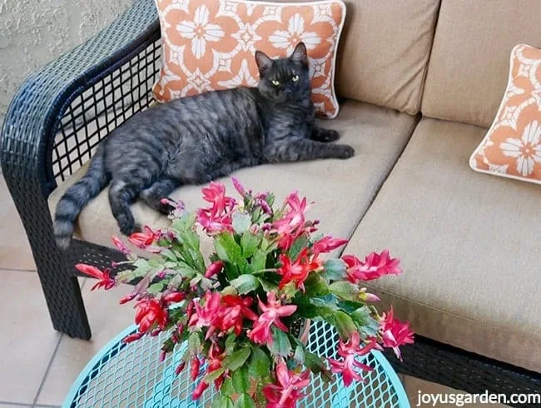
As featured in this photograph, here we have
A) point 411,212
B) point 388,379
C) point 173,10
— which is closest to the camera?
point 388,379

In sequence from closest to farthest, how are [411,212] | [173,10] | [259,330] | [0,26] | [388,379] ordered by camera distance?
[259,330] → [388,379] → [411,212] → [173,10] → [0,26]

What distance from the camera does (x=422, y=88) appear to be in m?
1.71

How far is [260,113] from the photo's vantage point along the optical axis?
1.68 meters

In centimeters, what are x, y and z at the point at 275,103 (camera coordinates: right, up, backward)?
(1, 26, -168)

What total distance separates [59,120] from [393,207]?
76 cm

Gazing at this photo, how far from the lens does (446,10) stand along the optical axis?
1.61 metres

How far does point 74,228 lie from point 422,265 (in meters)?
0.77

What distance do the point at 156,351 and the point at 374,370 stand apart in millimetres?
402

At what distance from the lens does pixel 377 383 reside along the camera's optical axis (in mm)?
1170

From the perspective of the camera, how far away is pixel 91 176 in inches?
58.2

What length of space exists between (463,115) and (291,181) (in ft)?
1.68

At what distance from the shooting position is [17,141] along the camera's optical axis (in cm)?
139

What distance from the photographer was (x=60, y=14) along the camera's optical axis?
2227 mm

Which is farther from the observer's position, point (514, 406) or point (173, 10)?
point (173, 10)

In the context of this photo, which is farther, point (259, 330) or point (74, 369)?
point (74, 369)

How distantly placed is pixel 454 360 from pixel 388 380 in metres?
0.24

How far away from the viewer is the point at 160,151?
156cm

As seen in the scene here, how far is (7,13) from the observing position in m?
2.20

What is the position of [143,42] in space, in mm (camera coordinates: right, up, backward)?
(-334, 424, -1703)

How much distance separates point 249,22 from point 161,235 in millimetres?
876

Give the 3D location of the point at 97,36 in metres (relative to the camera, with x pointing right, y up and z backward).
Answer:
(-0.45, 0.44, -1.68)

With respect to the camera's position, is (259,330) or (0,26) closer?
(259,330)
